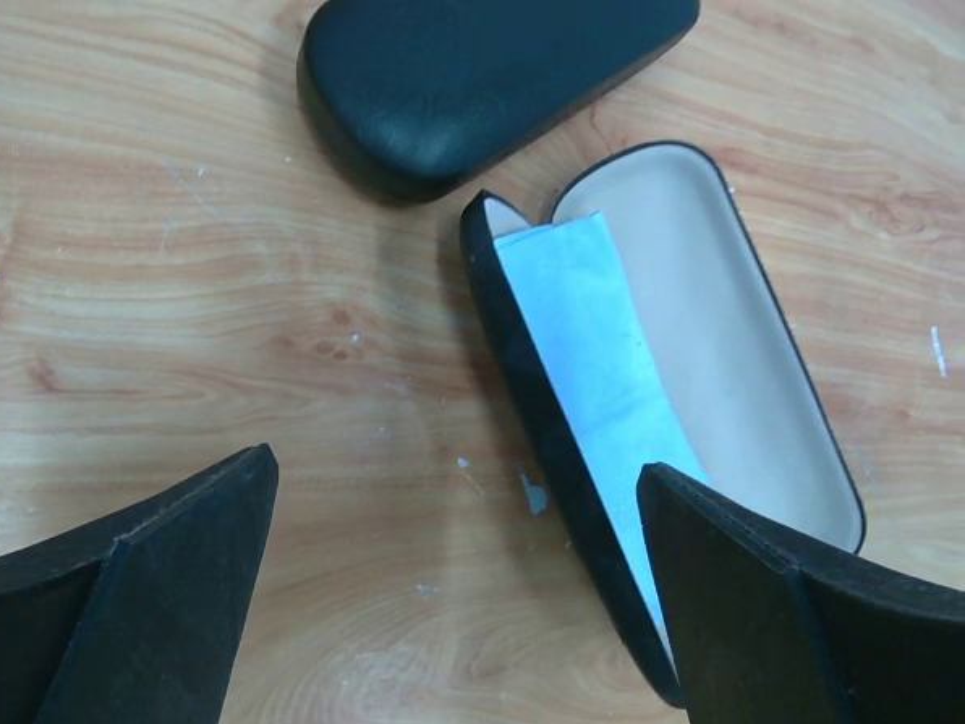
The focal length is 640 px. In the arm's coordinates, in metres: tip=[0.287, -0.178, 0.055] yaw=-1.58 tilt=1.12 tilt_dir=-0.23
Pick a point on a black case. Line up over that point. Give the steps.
Black case: at (420, 89)
Going straight down, the gripper lands at: (390, 482)
Offset right in the image ≈ -0.010 m, after correcting for the viewing angle (in raw pixels, the point is right of the landing spot)
Offset up in the image ≈ 0.105 m
Image right, in the arm's axes = (cos(yaw), sin(yaw)) = (cos(-1.58), sin(-1.58)) = (-0.009, -1.000)
Image up, in the arm's axes = (-sin(yaw), cos(yaw)) = (1.000, -0.009)
Move = offset right × image right + offset up × image up = -0.010 × (-0.009, -1.000) + 0.105 × (1.000, -0.009) = (0.105, 0.009) m
Target = tip + move = (0.287, -0.178) + (0.105, 0.009) = (0.392, -0.169) m
Length of the move = √(0.105² + 0.009²) = 0.105 m
Lined up before the move (within 0.02 m)? 0.105 ≥ 0.02, so no
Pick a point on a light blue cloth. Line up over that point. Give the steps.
Light blue cloth: at (564, 268)
Going straight down, the gripper lands at: (390, 482)
Offset right in the image ≈ 0.047 m
Offset up in the image ≈ 0.069 m
Image right, in the arm's axes = (cos(yaw), sin(yaw)) = (cos(-1.58), sin(-1.58)) = (-0.009, -1.000)
Image up, in the arm's axes = (-sin(yaw), cos(yaw)) = (1.000, -0.009)
Move = offset right × image right + offset up × image up = 0.047 × (-0.009, -1.000) + 0.069 × (1.000, -0.009) = (0.069, -0.048) m
Target = tip + move = (0.287, -0.178) + (0.069, -0.048) = (0.356, -0.226) m
Length of the move = √(0.069² + (-0.048)²) = 0.084 m
Lined up before the move (within 0.02 m)? 0.084 ≥ 0.02, so no
